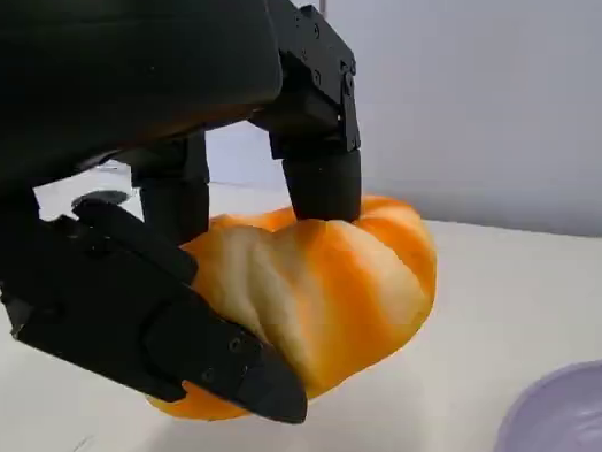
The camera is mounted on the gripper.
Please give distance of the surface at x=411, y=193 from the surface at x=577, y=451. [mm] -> 274 mm
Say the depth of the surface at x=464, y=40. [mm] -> 365 mm
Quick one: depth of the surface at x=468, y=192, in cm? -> 43.0 cm
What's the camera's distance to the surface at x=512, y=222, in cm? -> 43.4 cm
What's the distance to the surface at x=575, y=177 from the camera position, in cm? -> 39.7 cm
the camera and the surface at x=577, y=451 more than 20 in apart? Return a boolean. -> False
